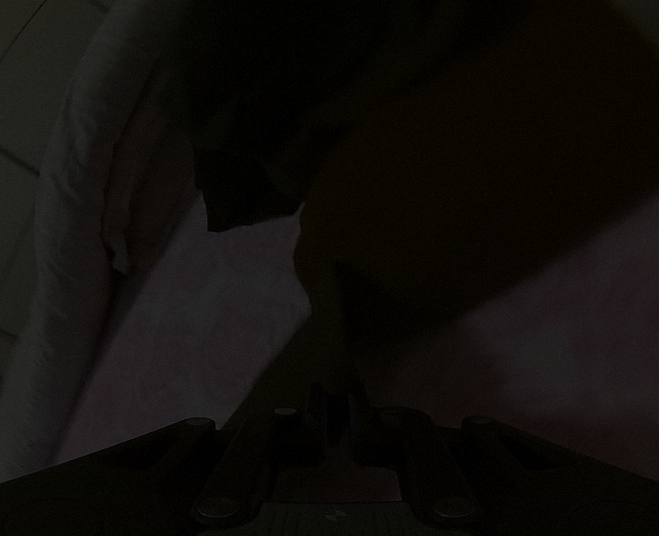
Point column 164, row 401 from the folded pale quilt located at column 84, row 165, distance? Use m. 0.394
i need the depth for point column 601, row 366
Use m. 0.141
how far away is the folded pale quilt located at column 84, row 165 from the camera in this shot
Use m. 0.513
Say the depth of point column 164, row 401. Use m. 0.352
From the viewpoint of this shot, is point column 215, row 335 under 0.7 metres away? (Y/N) Y
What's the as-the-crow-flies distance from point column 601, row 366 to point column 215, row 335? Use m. 0.300
